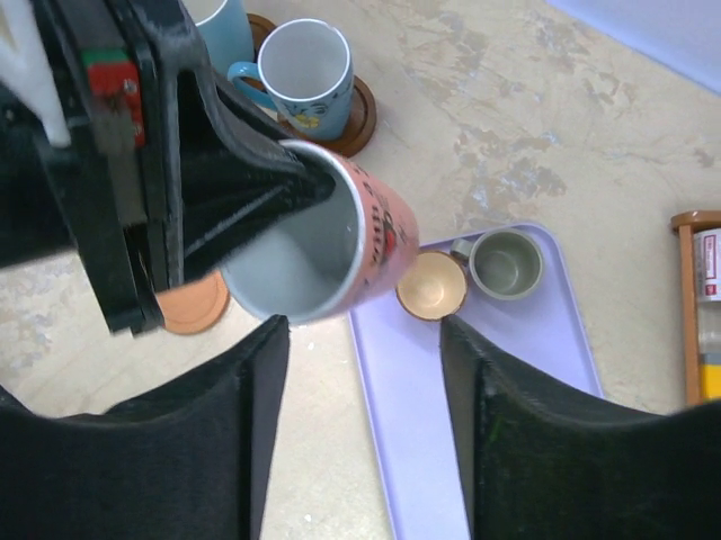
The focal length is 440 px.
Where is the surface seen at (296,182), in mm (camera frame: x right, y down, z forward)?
(-28, -36, 171)

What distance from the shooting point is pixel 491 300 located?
17.58 inches

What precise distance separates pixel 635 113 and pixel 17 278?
705 millimetres

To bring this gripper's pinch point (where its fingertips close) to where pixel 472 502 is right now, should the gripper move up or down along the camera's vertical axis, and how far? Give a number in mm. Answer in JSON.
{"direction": "down", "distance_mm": 38}

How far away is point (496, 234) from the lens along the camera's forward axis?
406 millimetres

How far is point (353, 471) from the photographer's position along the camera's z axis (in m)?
0.430

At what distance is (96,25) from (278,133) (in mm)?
90

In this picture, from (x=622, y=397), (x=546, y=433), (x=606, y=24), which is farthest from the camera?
(x=606, y=24)

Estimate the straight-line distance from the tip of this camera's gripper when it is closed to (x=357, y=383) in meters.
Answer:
0.308

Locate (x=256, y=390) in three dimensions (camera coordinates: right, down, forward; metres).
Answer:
(-0.026, 0.027, 0.103)

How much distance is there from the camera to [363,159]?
48.4cm

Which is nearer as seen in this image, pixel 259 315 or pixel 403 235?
pixel 259 315

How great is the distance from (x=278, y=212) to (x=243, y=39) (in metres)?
0.360

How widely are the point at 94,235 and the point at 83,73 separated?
0.128ft

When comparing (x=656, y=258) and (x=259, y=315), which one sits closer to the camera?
(x=259, y=315)

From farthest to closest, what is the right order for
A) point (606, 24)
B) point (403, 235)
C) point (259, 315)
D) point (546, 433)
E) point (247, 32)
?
1. point (606, 24)
2. point (247, 32)
3. point (403, 235)
4. point (259, 315)
5. point (546, 433)

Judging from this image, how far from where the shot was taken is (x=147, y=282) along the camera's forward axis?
0.140 metres

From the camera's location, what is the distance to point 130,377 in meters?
0.460

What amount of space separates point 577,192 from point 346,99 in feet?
0.845

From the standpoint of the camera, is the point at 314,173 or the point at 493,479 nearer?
the point at 493,479

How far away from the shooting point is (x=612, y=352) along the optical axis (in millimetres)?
432

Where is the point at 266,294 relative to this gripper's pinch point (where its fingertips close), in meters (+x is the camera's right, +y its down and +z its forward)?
(-0.041, -0.008, 0.033)

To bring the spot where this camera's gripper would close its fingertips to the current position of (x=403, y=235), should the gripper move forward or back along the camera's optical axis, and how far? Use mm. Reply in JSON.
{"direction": "forward", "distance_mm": 44}

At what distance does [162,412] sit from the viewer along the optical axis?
0.070m

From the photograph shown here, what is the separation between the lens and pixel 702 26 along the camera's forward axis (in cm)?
43.9

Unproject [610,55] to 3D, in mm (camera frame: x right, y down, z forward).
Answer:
(269, -245, 486)

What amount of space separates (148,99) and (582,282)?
448mm
